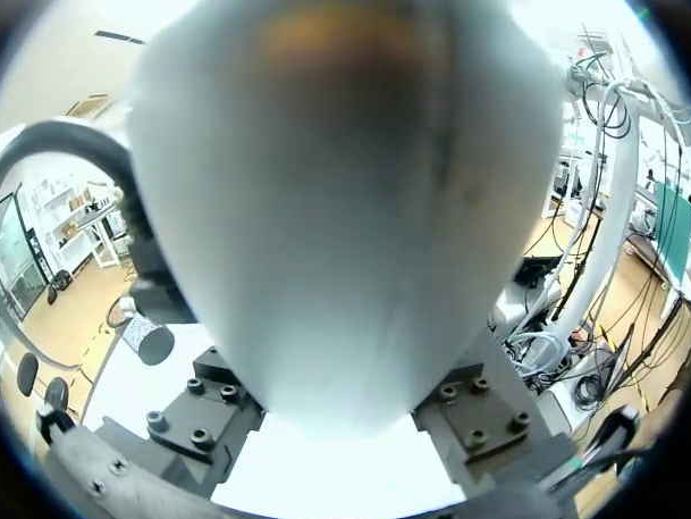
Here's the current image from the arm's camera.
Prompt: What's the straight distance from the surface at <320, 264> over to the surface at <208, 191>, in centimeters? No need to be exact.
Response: 2 cm

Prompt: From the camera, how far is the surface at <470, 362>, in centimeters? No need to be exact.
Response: 7 cm

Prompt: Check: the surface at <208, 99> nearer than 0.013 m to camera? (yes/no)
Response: no

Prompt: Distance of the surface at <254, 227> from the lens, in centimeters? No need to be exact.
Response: 4 cm

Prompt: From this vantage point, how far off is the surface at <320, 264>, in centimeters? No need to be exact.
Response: 4 cm

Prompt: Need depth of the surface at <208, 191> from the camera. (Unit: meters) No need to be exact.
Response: 0.03 m

